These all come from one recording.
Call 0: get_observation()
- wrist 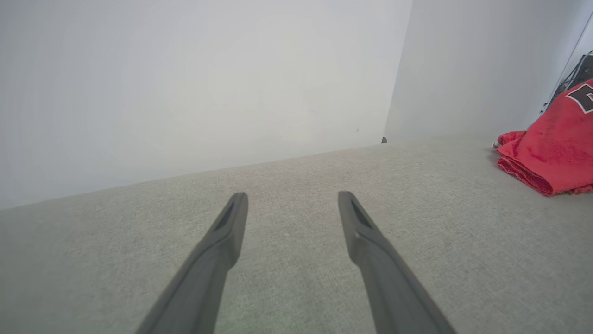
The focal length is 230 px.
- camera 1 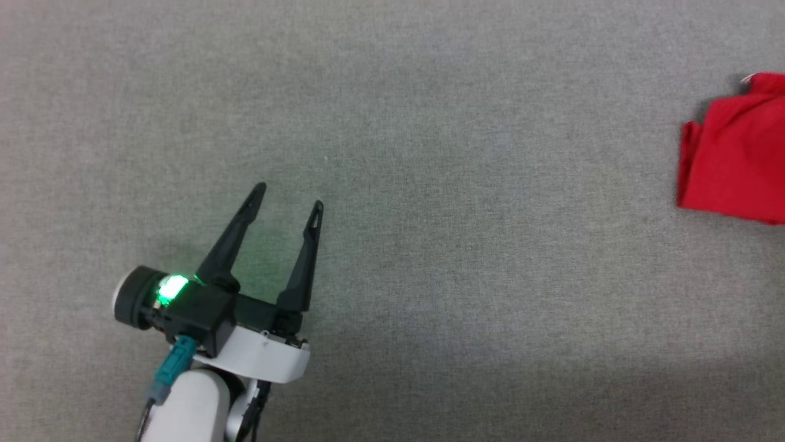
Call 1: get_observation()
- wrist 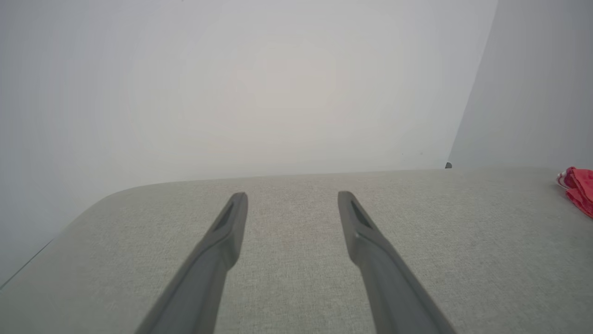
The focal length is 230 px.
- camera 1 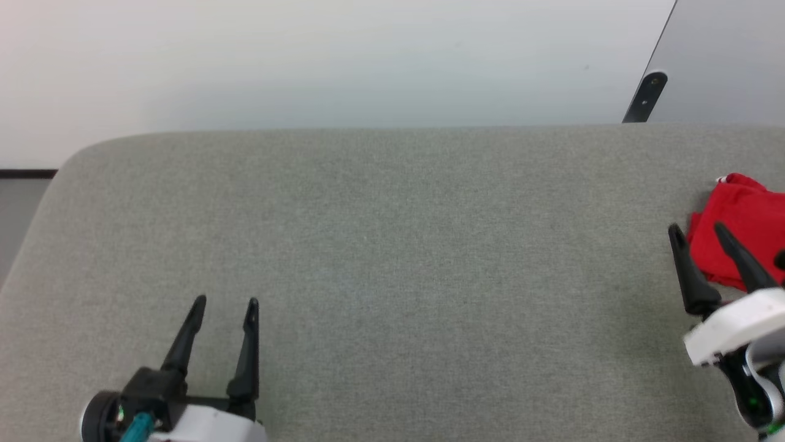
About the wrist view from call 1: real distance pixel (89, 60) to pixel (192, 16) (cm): 26.9
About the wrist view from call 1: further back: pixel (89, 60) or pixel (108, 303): pixel (89, 60)
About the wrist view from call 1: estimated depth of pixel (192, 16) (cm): 50.3
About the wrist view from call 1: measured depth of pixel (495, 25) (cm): 59.2
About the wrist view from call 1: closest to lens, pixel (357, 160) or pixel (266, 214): pixel (266, 214)
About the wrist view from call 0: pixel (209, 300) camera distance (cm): 6.3
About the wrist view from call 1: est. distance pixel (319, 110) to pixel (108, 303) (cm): 56.9
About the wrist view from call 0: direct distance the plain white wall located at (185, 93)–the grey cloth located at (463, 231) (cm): 50.8
